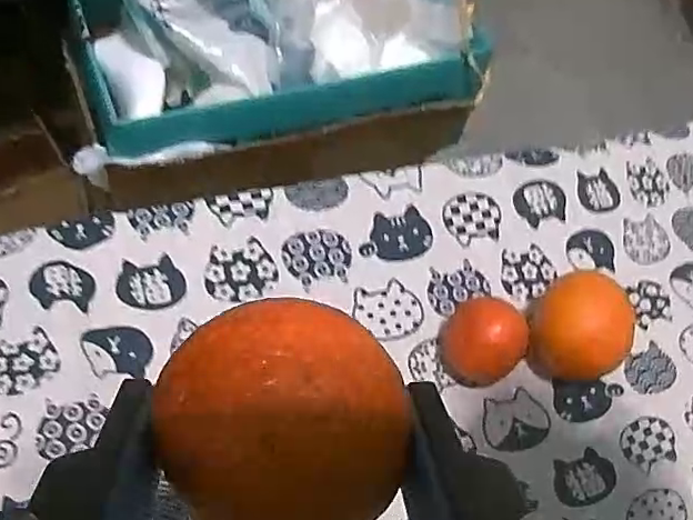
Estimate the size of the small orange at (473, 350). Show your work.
Physical span ≈ 4.9 cm
Opposite edges: (452, 375), (513, 306)
Span in the image = √((513 − 452)² + (375 − 306)²) = 92 px
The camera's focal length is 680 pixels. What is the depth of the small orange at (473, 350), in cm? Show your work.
Distance = focal length × physical span / span in the image = 680 × 4.9 / 92 = 36.2 cm
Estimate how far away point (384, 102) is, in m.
0.572
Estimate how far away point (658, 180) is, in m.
0.452
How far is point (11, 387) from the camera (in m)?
0.316
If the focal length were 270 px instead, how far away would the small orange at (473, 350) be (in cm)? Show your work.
Distance = focal length × physical span / span in the image = 270 × 4.9 / 92 = 14.4 cm
